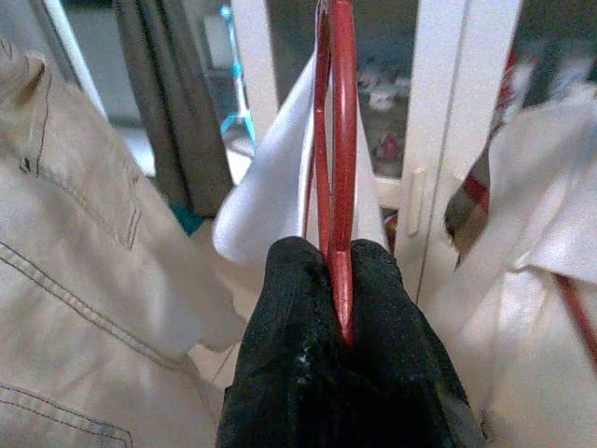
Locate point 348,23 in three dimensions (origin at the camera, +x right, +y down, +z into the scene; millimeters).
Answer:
(10, -38, 74)

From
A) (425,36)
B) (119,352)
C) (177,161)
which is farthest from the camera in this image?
(177,161)

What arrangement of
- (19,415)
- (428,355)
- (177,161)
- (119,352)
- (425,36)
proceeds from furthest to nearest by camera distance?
(177,161), (425,36), (119,352), (19,415), (428,355)

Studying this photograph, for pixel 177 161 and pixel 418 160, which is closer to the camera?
pixel 418 160

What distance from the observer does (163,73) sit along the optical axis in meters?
1.02

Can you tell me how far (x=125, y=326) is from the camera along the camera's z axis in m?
0.30

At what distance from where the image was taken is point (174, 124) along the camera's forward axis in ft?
3.68

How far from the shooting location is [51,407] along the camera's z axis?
0.759ft

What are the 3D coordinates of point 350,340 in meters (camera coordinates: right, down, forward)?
(0.009, 0.022, 0.067)

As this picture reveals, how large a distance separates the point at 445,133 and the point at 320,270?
578mm

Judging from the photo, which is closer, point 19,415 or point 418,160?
point 19,415

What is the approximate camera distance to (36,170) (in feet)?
0.81

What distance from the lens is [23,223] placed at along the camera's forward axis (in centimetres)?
22.7

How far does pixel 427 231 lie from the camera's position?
64.8 centimetres

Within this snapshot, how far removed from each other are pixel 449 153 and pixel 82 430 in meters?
0.57

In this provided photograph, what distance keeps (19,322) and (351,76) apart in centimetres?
24.0

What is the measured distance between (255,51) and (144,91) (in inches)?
21.81

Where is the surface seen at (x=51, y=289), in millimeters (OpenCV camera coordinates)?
(-155, 45, 240)

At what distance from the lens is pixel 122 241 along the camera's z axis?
32.3 cm

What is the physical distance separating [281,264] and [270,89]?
25.41 inches

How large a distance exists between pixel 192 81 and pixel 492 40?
772mm

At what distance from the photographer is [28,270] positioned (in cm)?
22.6

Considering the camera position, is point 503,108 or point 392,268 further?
point 503,108
